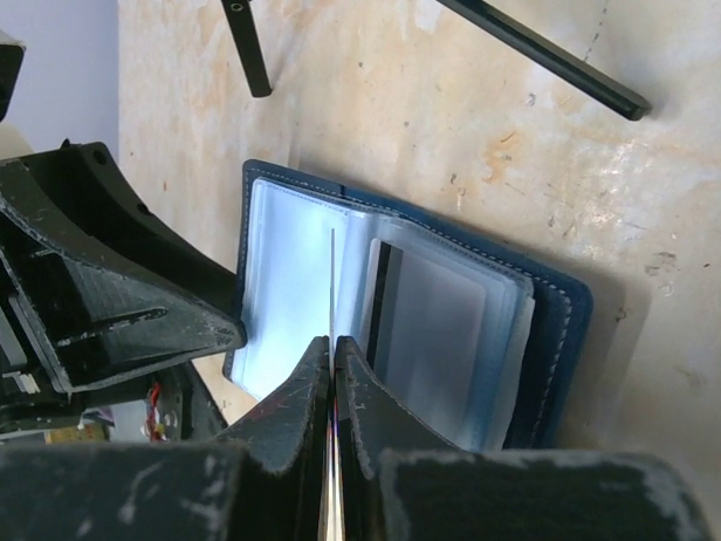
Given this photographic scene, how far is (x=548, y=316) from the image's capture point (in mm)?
114

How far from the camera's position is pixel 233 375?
224mm

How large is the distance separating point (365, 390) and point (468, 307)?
0.041 m

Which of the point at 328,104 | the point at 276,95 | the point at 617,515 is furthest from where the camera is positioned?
the point at 276,95

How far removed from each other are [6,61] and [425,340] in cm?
21.6

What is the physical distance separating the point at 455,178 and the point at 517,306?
47mm

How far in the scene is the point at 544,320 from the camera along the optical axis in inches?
4.52

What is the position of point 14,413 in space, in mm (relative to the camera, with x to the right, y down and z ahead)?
(-256, 106, 363)

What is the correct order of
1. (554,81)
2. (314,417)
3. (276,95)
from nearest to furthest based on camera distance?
(314,417)
(554,81)
(276,95)

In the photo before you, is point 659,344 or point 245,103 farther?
point 245,103

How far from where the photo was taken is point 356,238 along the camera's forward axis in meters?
0.164

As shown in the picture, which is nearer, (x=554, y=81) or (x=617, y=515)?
(x=617, y=515)

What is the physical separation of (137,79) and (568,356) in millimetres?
509

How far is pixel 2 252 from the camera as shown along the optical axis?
0.194 metres

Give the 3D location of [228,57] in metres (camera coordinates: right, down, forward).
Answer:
(-0.076, -0.122, 0.289)

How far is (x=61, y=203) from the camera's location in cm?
22.0

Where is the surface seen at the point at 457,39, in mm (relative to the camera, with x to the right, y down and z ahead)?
(27, -65, 143)

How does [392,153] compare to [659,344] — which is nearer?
[659,344]

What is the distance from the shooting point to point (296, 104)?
0.225 m

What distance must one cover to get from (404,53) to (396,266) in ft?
0.228

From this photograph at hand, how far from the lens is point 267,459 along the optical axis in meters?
0.066

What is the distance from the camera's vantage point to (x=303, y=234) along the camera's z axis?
0.186 m

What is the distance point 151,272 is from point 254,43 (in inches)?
4.07
